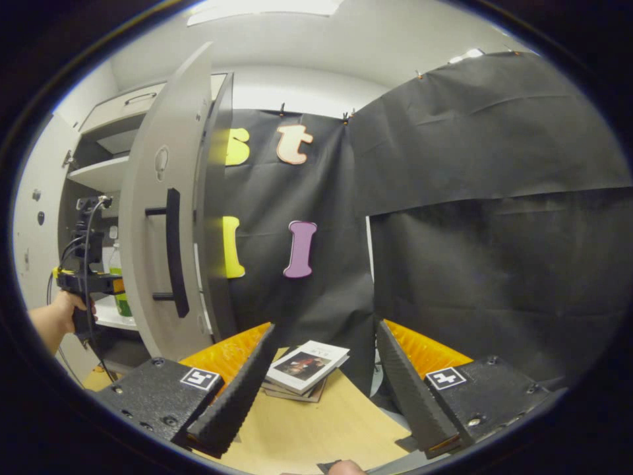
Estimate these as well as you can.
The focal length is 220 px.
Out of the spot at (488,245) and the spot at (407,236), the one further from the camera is the spot at (407,236).
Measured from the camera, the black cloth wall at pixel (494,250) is 19 inches away.
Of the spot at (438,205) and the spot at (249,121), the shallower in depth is the spot at (438,205).
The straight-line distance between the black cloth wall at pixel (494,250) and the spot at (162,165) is 32 inches.
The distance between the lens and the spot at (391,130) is 29 inches.
